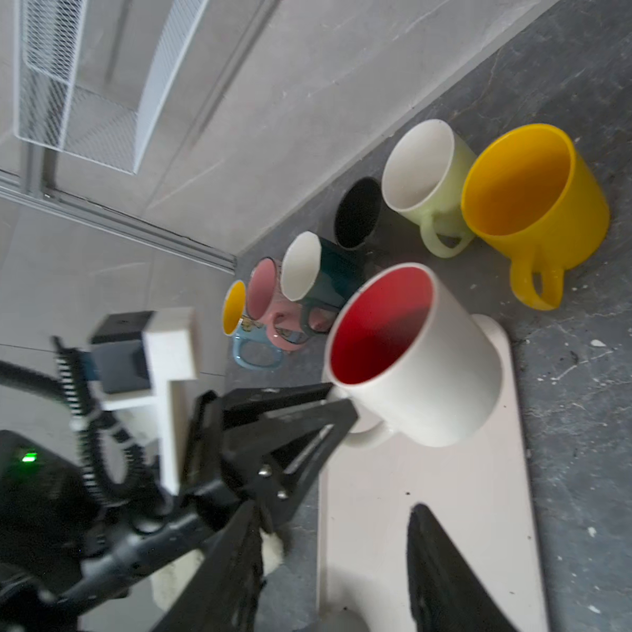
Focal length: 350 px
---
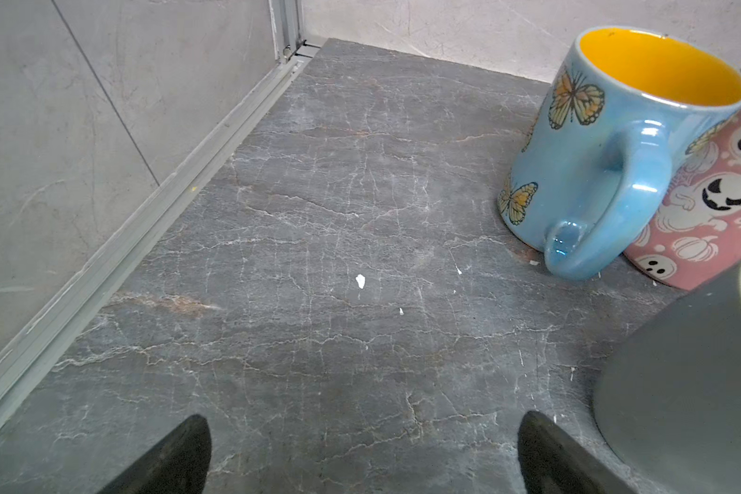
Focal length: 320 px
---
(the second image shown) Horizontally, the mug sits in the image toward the right.
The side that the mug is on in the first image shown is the right.
